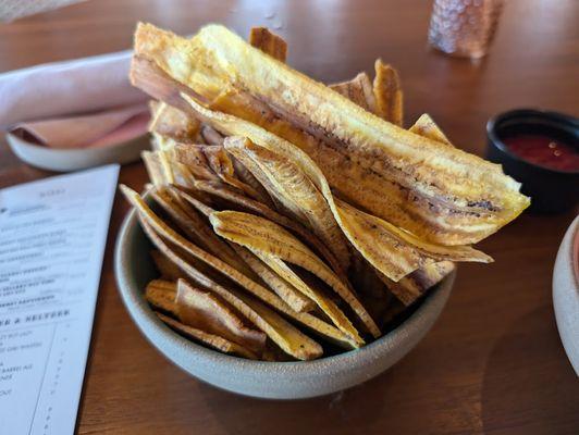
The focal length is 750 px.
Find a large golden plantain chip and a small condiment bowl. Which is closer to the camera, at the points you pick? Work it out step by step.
Large golden plantain chip: at (337, 135), depth ≈ 27.4 cm
Small condiment bowl: at (528, 172), depth ≈ 36.6 cm
Comparison: 27.4 < 36.6
Answer: large golden plantain chip
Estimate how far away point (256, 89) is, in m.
0.29
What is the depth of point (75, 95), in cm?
45.4
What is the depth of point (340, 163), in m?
0.28
